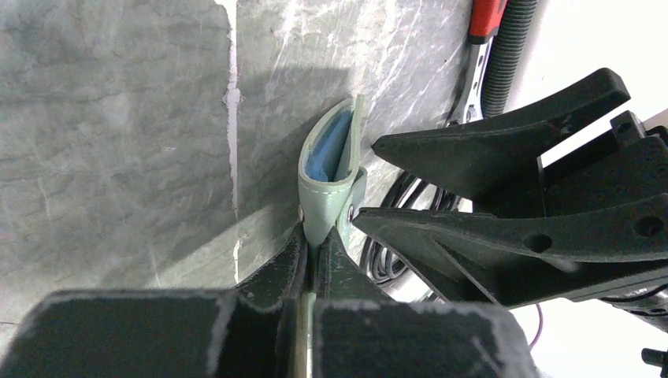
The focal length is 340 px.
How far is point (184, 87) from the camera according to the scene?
4.09 inches

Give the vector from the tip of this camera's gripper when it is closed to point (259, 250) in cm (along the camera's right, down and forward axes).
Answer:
(-3.0, 1.2, 1.9)

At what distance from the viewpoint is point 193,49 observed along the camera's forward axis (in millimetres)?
101

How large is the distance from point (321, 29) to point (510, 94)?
0.296 m

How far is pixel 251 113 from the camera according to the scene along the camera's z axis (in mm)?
128

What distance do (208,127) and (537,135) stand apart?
0.157 meters

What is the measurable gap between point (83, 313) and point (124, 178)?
0.265ft

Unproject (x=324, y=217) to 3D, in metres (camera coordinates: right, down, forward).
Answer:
(-0.003, 0.009, 0.112)

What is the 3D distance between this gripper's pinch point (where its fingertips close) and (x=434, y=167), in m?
0.092

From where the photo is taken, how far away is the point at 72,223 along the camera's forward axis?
0.314 feet

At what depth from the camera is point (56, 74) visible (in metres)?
0.079

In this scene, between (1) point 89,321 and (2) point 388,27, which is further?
(2) point 388,27

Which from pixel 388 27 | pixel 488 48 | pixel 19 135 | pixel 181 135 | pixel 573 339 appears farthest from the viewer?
pixel 573 339

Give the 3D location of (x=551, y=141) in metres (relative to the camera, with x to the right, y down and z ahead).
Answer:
(0.111, -0.025, 0.172)

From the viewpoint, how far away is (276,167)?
15.2cm

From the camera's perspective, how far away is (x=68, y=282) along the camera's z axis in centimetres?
10.2

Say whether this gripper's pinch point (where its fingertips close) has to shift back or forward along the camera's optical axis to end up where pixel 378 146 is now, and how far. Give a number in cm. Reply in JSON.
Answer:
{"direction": "forward", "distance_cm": 5.3}

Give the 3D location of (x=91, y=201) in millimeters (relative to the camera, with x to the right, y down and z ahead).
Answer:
(-70, 3, 97)

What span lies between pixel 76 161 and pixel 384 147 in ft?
0.492

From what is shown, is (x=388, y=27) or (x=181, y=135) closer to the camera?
(x=181, y=135)

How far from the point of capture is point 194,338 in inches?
1.23

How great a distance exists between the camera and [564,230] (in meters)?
0.128

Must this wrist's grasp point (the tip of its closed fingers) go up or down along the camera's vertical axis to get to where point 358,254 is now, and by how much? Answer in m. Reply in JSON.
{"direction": "down", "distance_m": 0.032}

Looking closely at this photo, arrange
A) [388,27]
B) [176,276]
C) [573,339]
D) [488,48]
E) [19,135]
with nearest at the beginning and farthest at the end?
1. [19,135]
2. [176,276]
3. [388,27]
4. [488,48]
5. [573,339]

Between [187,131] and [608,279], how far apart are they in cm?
15.8

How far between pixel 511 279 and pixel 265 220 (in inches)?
4.73

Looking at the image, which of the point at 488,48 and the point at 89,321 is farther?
the point at 488,48
